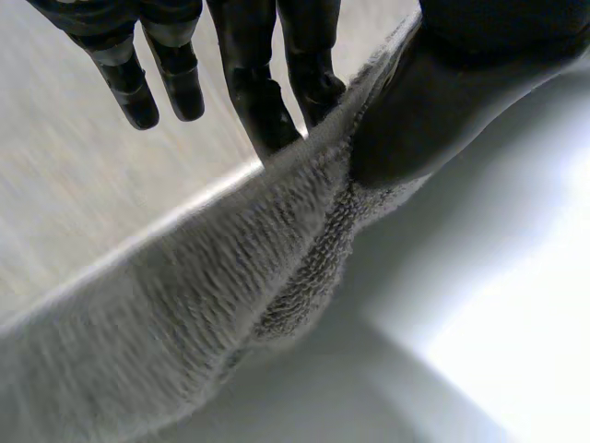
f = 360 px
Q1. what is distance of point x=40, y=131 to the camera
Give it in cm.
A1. 58.3

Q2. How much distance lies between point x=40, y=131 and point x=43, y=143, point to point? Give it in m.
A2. 0.019

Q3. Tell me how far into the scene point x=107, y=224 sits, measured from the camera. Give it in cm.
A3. 65.9

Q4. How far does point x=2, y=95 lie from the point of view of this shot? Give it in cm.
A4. 55.3

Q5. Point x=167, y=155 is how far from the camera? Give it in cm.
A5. 67.7

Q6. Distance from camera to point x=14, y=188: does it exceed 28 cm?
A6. Yep

